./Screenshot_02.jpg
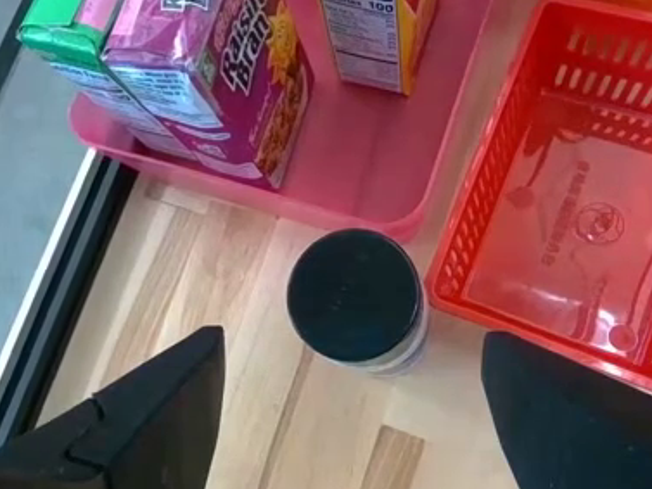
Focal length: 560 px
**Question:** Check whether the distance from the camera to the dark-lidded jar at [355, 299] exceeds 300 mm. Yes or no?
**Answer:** no

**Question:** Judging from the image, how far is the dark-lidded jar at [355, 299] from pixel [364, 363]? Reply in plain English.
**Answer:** Going straight from the dark-lidded jar at [355, 299] to pixel [364, 363] covers 22 mm.

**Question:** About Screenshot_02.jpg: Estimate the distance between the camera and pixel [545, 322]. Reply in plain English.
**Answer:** Measured from the camera, pixel [545, 322] is 272 mm away.

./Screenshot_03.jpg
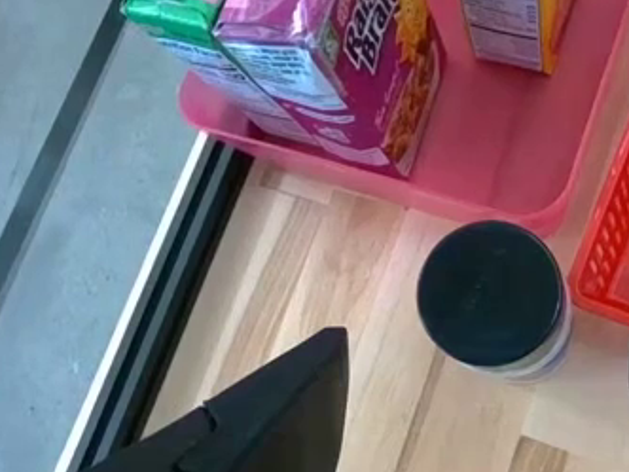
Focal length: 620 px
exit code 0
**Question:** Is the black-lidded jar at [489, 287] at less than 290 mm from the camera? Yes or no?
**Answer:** yes

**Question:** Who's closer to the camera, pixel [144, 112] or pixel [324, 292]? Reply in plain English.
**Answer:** When pixel [144, 112] and pixel [324, 292] are compared by distance to the camera, the closer is pixel [324, 292].

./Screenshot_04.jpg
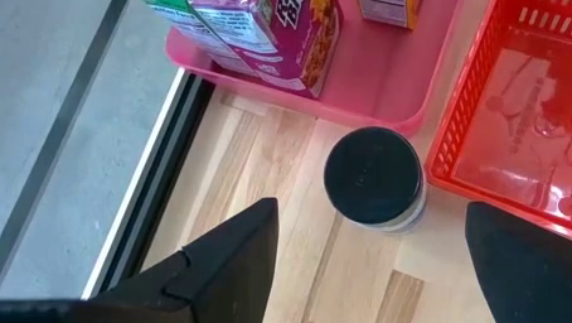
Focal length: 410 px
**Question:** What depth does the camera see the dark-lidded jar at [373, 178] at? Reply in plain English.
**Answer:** The camera depth at the dark-lidded jar at [373, 178] is 179 mm.

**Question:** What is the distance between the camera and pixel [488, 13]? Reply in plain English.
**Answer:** Pixel [488, 13] lies at roughly 229 mm from the camera.

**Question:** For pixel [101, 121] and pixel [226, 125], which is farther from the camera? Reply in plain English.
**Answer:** Ranking pixel [101, 121] and pixel [226, 125] by depth, the farther comes out as pixel [101, 121].

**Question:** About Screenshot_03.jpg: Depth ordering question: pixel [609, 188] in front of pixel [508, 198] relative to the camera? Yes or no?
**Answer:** yes

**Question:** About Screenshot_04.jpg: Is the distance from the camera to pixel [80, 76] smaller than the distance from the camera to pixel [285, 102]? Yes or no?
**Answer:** no

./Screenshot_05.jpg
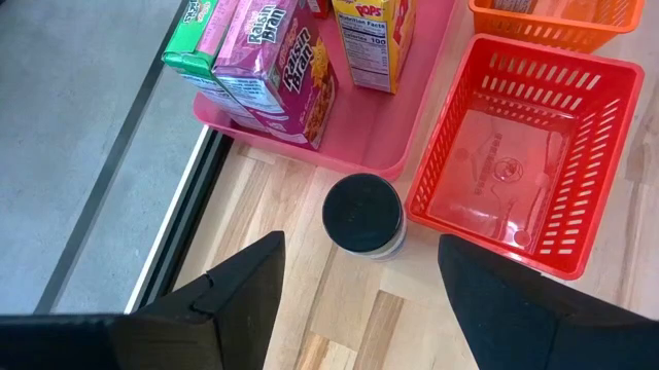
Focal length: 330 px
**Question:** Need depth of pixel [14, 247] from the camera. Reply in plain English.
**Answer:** Pixel [14, 247] sits 1418 mm from the camera.

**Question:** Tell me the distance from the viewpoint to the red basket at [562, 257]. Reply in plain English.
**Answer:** The distance between the camera and the red basket at [562, 257] comes out to 216 mm.

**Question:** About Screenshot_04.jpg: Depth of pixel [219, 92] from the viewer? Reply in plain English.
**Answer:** The distance between the camera and pixel [219, 92] comes out to 348 mm.

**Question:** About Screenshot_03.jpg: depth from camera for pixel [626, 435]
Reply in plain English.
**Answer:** The depth of pixel [626, 435] is 243 mm.

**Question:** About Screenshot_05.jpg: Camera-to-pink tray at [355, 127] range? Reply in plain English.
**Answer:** The pink tray at [355, 127] is at a depth of 316 mm.

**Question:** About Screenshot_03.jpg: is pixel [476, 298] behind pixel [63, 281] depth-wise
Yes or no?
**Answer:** no

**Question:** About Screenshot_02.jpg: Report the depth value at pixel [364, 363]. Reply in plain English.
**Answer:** Measured from the camera, pixel [364, 363] is 186 mm away.

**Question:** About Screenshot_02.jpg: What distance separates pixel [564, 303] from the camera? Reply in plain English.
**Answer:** Along the camera's viewing axis, pixel [564, 303] is 273 mm out.

